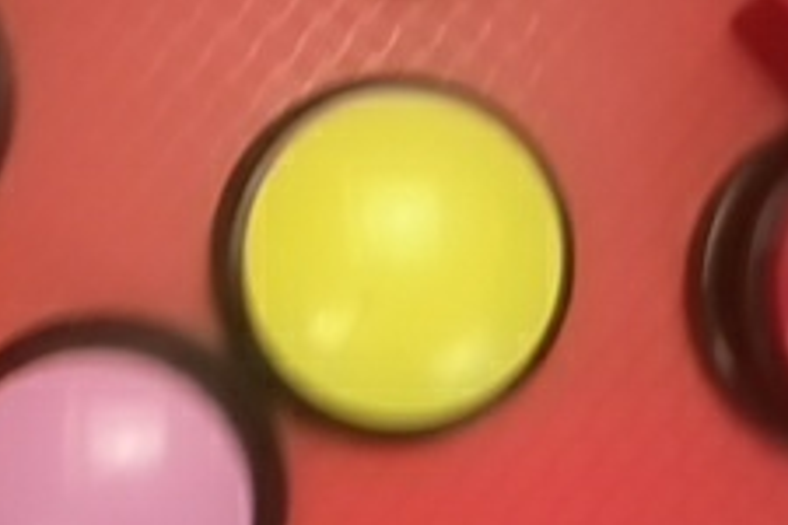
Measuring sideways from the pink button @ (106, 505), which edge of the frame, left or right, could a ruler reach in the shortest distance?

left

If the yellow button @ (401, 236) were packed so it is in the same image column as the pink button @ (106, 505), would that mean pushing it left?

yes

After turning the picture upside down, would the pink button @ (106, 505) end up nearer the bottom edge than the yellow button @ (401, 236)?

no

